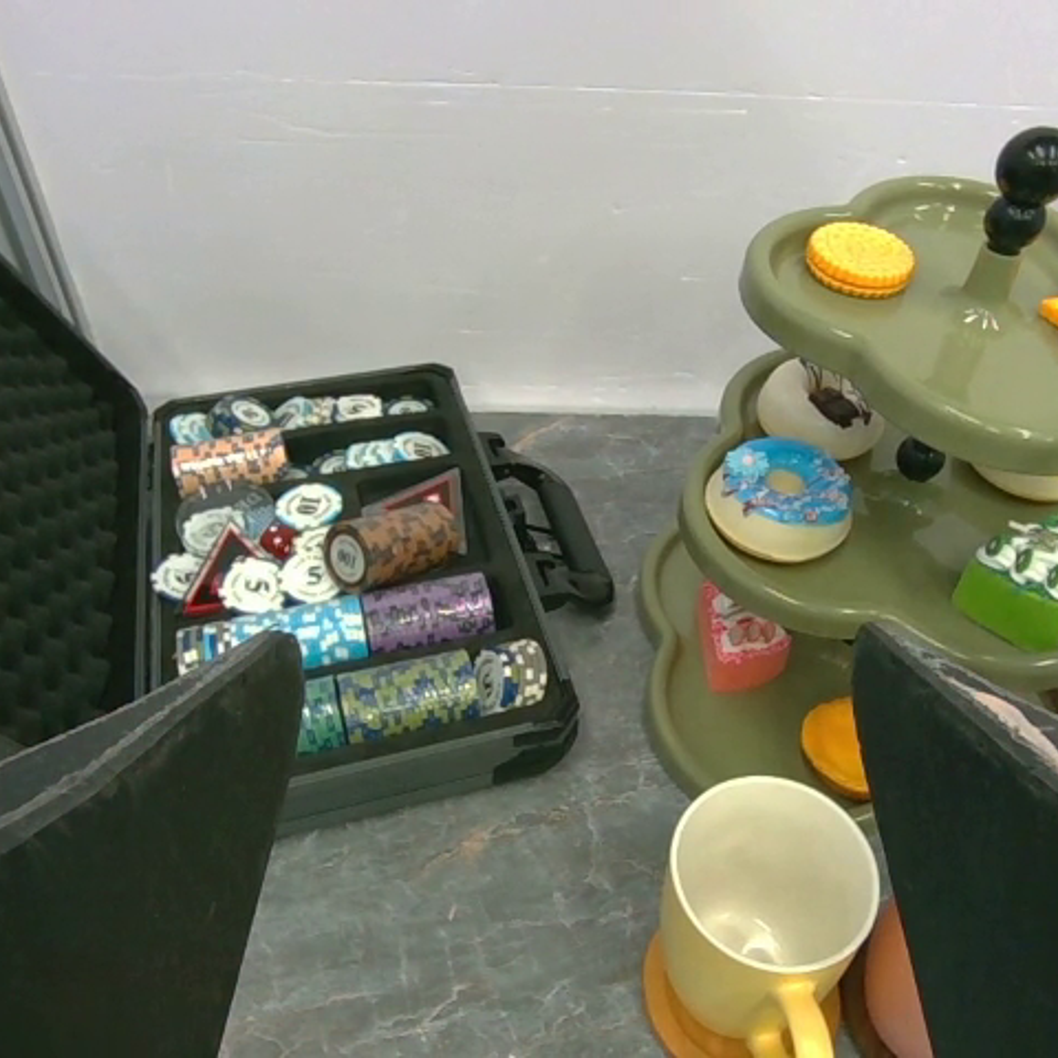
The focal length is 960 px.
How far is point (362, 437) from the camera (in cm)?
64.5
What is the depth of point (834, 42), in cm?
60.3
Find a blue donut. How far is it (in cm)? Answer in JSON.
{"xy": [768, 457], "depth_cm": 45.7}
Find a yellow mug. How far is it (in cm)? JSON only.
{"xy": [774, 882], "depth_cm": 41.4}
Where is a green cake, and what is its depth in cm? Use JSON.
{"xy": [1021, 589], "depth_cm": 40.9}
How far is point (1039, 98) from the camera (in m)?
0.627
